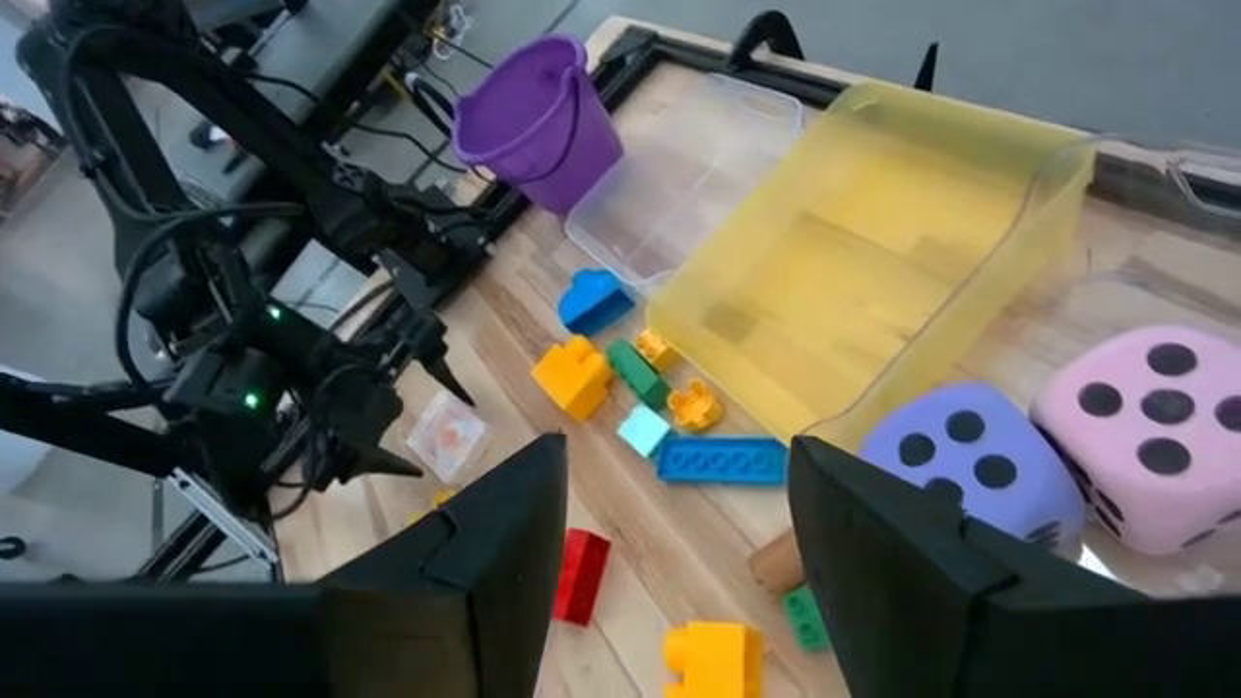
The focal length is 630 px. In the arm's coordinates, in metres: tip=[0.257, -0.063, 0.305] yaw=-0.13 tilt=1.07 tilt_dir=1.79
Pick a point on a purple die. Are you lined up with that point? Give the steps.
Purple die: pixel (958, 443)
Where the gripper would land if it went straight down: (953, 682)
Offset right in the picture ≈ 0.039 m
Offset up in the picture ≈ 0.094 m
Picture right, in the arm's axes = (cos(yaw), sin(yaw)) = (cos(-0.13), sin(-0.13)) = (0.992, -0.130)
Picture up, in the arm's axes = (-sin(yaw), cos(yaw)) = (0.130, 0.992)
Move = offset right × picture right + offset up × picture up = 0.039 × (0.992, -0.130) + 0.094 × (0.130, 0.992) = (0.051, 0.088) m
Target = tip + move = (0.257, -0.063) + (0.051, 0.088) = (0.308, 0.025) m
Length of the move = √(0.051² + 0.088²) = 0.102 m
Lined up (within 0.02 m)? 0.102 ≥ 0.02, so no
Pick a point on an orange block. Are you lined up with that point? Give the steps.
Orange block: pixel (571, 371)
Where the gripper would land if it went straight down: (953, 682)
Offset right in the picture ≈ -0.237 m
Offset up in the picture ≈ 0.255 m
Picture right, in the arm's axes = (cos(yaw), sin(yaw)) = (cos(-0.13), sin(-0.13)) = (0.992, -0.130)
Picture up, in the arm's axes = (-sin(yaw), cos(yaw)) = (0.130, 0.992)
Move = offset right × picture right + offset up × picture up = -0.237 × (0.992, -0.130) + 0.255 × (0.130, 0.992) = (-0.202, 0.284) m
Target = tip + move = (0.257, -0.063) + (-0.202, 0.284) = (0.055, 0.221) m
Length of the move = √((-0.202)² + 0.284²) = 0.349 m
Lined up (within 0.02 m)? 0.349 ≥ 0.02, so no
